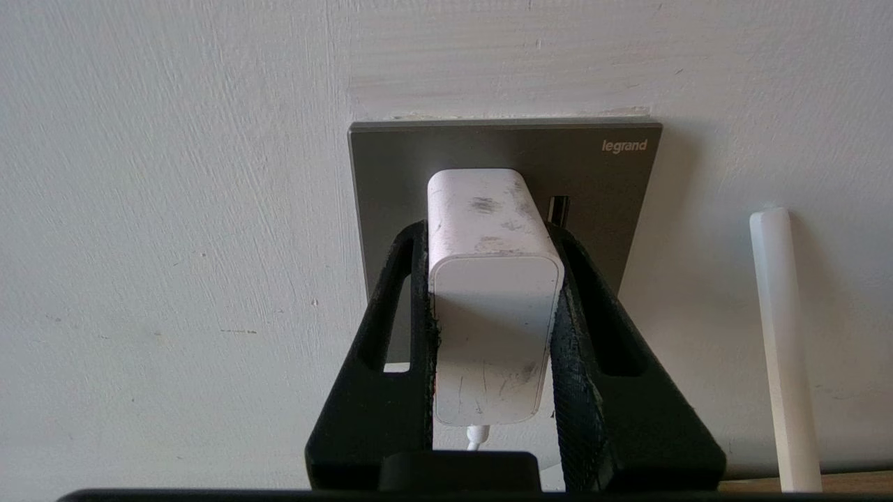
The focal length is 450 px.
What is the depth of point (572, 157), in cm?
12.7
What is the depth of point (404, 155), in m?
0.125
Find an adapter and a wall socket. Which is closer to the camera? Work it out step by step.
Adapter: at (492, 292), depth: about 10.0 cm
Wall socket: at (506, 149), depth: about 12.6 cm
Depths: 10.0 < 12.6
Closer to the camera: adapter
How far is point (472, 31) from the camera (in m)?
0.115
